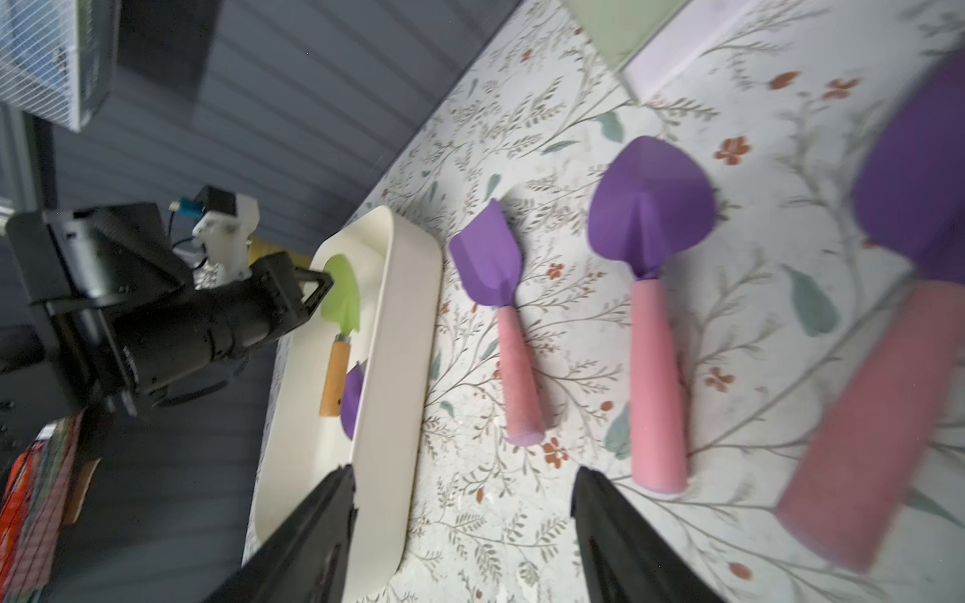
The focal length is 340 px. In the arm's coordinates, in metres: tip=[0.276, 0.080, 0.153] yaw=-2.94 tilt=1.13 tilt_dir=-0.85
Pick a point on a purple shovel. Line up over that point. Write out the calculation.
Purple shovel: pixel (484, 247)
Spot straight below the gripper: (644, 479)
Error right in the image ≈ -0.114 m
Error up in the image ≈ 0.182 m
Image right, in the arm's axes = (cos(yaw), sin(yaw)) = (cos(-2.94), sin(-2.94)) = (-0.980, -0.200)
Image up, in the arm's axes = (-sin(yaw), cos(yaw)) = (0.200, -0.980)
Move = error right · image right + error up · image up = -0.114 · (-0.980, -0.200) + 0.182 · (0.200, -0.980) = (0.148, -0.156) m
Goal = tip + move = (0.276, 0.080) + (0.148, -0.156) = (0.424, -0.076) m
Length of the move = √(0.148² + (-0.156)²) = 0.215 m
Lined up already (within 0.02 m)? 0.215 ≥ 0.02, so no
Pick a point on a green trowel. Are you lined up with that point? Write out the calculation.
Green trowel: pixel (340, 304)
Spot straight below the gripper: (644, 479)
Error right in the image ≈ -0.296 m
Error up in the image ≈ 0.166 m
Image right, in the arm's axes = (cos(yaw), sin(yaw)) = (cos(-2.94), sin(-2.94)) = (-0.980, -0.200)
Image up, in the arm's axes = (-sin(yaw), cos(yaw)) = (0.200, -0.980)
Move = error right · image right + error up · image up = -0.296 · (-0.980, -0.200) + 0.166 · (0.200, -0.980) = (0.323, -0.103) m
Goal = tip + move = (0.276, 0.080) + (0.323, -0.103) = (0.599, -0.023) m
Length of the move = √(0.323² + (-0.103)²) = 0.339 m
Lined up (within 0.02 m)? 0.339 ≥ 0.02, so no
